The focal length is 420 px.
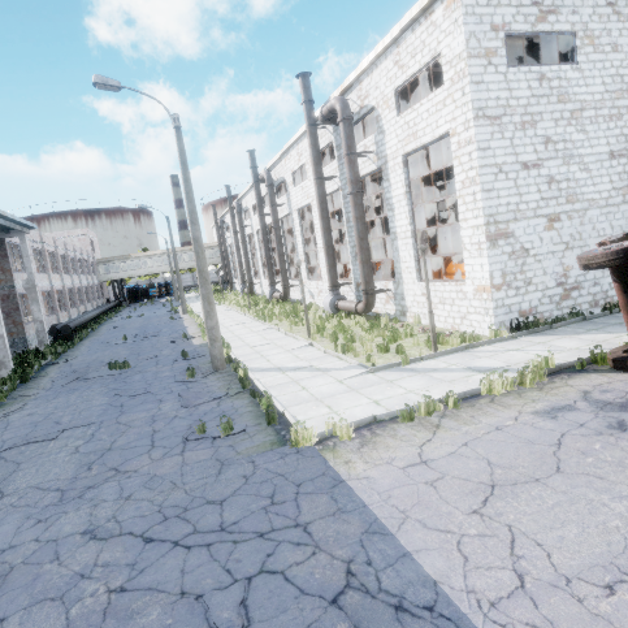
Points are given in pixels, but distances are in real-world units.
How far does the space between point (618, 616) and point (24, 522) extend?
787 centimetres

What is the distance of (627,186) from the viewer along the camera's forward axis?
15611mm

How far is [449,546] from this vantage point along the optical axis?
5.06 meters

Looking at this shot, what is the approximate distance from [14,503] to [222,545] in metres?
4.50

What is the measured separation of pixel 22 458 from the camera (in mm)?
9102

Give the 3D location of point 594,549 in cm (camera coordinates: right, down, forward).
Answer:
(298, 252, 482)

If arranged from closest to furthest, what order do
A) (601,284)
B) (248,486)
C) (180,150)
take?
(248,486), (180,150), (601,284)

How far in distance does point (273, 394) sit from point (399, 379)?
3379 mm

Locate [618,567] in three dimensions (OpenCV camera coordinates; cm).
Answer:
(303, 255, 455)

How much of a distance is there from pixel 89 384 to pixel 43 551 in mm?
10831

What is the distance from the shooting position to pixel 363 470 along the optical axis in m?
6.95

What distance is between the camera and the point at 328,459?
24.3ft

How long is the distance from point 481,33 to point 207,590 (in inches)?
619

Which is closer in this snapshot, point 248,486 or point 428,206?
point 248,486

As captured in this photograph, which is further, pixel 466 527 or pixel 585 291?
pixel 585 291

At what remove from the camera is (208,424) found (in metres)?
9.72

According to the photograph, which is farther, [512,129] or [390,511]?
[512,129]

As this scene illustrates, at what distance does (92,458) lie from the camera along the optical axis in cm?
864

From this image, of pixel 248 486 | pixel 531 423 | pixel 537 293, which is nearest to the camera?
pixel 248 486

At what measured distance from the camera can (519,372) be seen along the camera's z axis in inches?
378

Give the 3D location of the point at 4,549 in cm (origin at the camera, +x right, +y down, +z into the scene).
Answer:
(-458, 347, 586)

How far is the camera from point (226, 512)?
243 inches

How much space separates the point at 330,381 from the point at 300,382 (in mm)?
883
